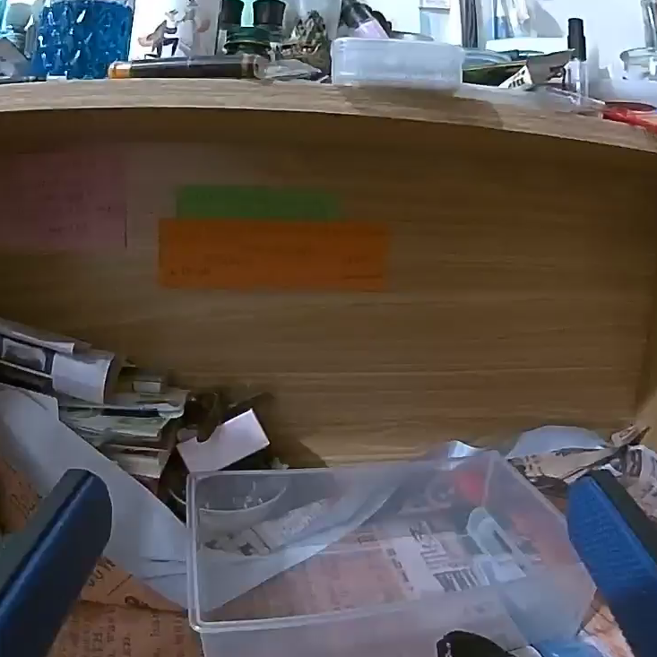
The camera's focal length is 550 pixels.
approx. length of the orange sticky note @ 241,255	8 inches
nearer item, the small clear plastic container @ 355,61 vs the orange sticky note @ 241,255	The small clear plastic container
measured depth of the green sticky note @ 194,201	18 inches
